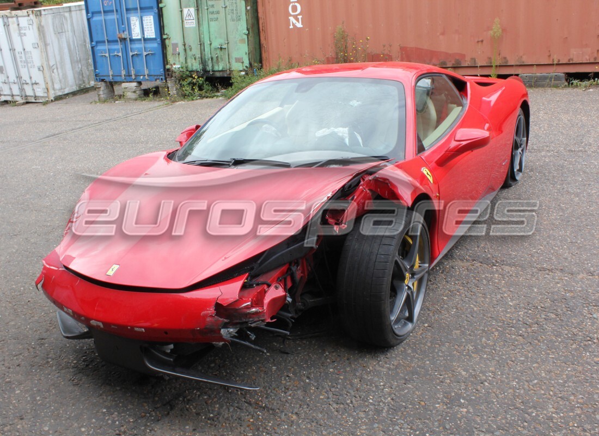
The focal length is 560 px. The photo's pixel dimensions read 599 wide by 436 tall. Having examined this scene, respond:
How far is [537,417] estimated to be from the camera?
2.31m

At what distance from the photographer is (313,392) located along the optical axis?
2564 mm

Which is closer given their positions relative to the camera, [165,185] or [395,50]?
[165,185]

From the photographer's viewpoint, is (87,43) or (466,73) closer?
(466,73)

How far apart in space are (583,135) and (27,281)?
609cm

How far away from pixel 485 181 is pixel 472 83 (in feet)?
3.33

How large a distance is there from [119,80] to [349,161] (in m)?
11.2

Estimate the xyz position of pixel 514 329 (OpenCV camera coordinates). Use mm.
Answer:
(1142, 594, 2949)

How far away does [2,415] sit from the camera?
2.52 meters

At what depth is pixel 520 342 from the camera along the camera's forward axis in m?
2.84

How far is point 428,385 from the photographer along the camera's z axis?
8.43 feet

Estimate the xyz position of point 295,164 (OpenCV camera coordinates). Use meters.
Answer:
(-0.02, -0.29, 3.02)

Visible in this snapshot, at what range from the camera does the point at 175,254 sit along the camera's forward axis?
7.98 ft

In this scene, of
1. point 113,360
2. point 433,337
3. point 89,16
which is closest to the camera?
point 113,360

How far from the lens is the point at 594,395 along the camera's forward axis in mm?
2416

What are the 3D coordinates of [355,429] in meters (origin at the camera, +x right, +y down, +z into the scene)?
(0.23, 0.88, 2.33)

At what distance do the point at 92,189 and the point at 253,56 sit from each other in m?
8.88

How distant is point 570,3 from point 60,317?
364 inches

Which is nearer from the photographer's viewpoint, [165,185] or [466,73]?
[165,185]

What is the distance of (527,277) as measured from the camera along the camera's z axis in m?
3.50

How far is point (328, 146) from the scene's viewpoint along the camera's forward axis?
125 inches

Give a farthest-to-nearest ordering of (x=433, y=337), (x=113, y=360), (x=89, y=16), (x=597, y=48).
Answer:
1. (x=89, y=16)
2. (x=597, y=48)
3. (x=433, y=337)
4. (x=113, y=360)

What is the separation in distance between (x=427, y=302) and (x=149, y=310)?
174cm
